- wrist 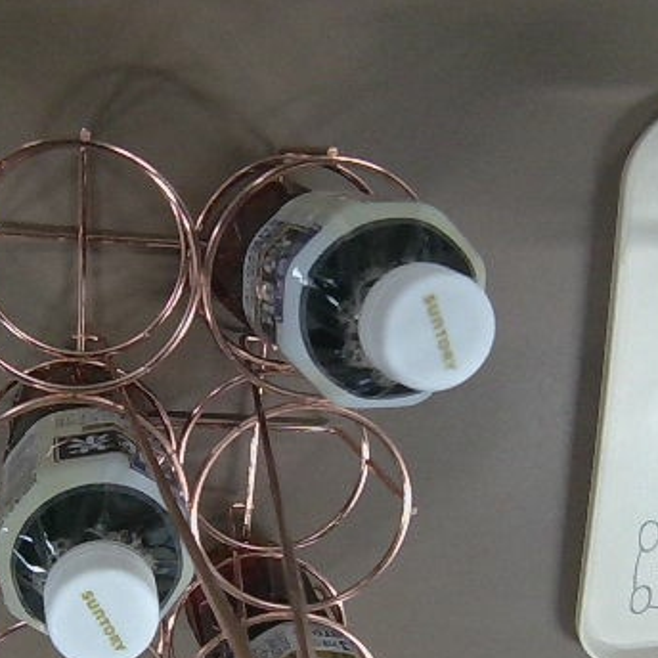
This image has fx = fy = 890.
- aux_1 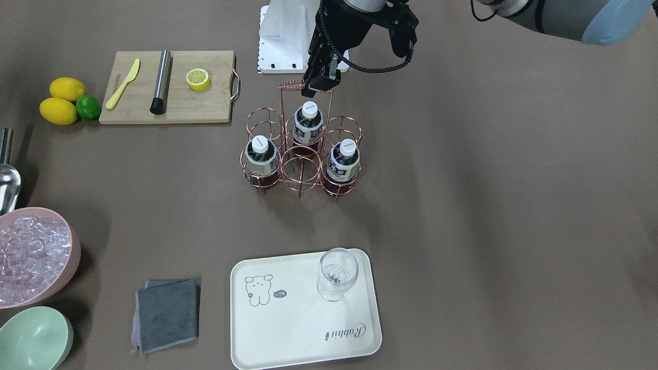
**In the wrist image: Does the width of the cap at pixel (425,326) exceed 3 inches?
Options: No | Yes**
No

